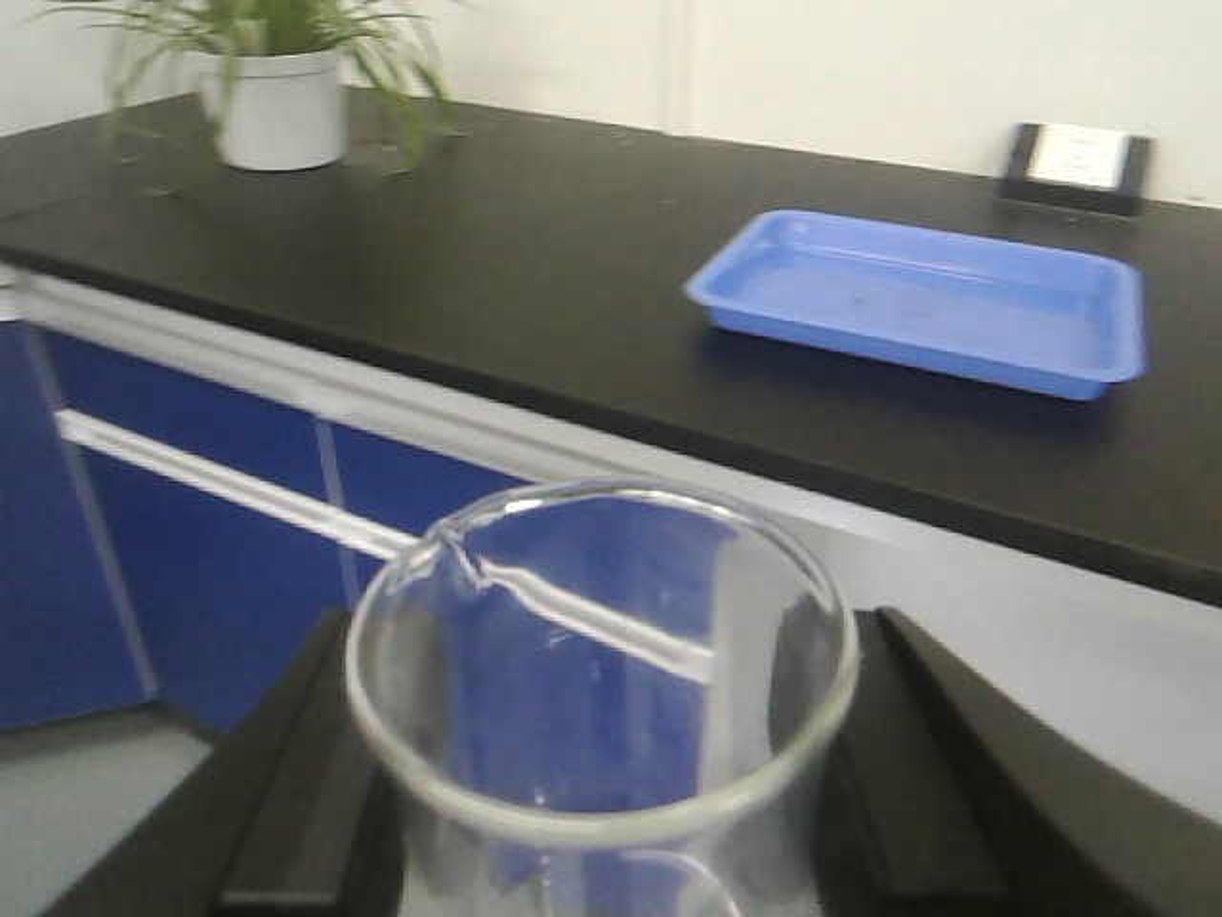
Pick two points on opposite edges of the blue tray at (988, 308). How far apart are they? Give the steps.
Physical size: about 33.2 cm
Edge pixels: (716, 254), (1142, 339)
Size in pixels = sqrt((1142 - 716)^2 + (339 - 254)^2) = 434 px
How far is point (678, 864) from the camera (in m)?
0.09
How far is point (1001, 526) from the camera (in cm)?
56.2
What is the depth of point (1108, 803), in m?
0.07
